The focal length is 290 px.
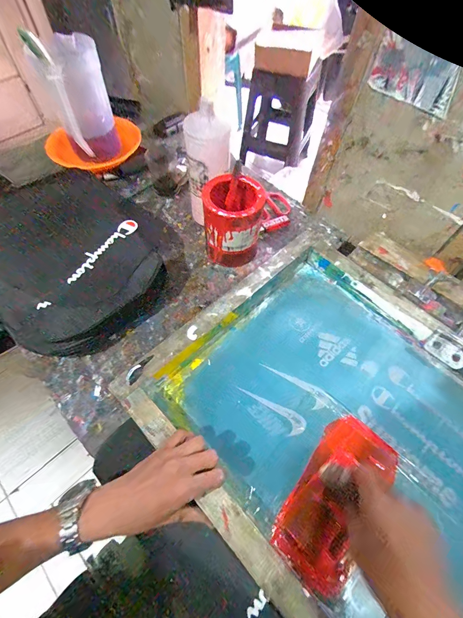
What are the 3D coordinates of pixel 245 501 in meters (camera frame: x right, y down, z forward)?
(0.019, 0.264, 0.401)

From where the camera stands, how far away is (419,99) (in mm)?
481

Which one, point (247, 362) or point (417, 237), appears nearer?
point (247, 362)

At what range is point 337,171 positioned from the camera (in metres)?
0.678

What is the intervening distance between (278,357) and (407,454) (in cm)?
23.3

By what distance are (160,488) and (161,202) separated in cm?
61.9

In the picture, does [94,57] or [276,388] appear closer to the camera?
[276,388]

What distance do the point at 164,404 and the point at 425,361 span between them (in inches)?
17.59

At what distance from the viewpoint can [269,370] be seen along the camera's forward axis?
49.9cm

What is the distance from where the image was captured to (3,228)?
52.1cm

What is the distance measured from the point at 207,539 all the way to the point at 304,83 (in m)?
1.861

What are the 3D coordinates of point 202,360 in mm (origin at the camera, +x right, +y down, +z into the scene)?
(-50, 87, 496)

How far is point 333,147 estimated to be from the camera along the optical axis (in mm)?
647

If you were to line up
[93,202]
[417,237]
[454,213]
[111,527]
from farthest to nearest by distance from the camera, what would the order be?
[93,202]
[417,237]
[454,213]
[111,527]

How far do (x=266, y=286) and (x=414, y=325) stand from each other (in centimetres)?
27.0

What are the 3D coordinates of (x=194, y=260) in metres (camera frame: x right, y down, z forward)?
(-0.078, -0.103, 0.622)

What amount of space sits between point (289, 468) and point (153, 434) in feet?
0.658

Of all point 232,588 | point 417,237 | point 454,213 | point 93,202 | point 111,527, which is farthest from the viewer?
point 93,202

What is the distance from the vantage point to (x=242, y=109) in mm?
1997

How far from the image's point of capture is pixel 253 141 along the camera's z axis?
1917 mm

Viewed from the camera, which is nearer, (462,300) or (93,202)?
(462,300)

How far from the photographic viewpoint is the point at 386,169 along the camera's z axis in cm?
59.5

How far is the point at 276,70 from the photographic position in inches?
56.01
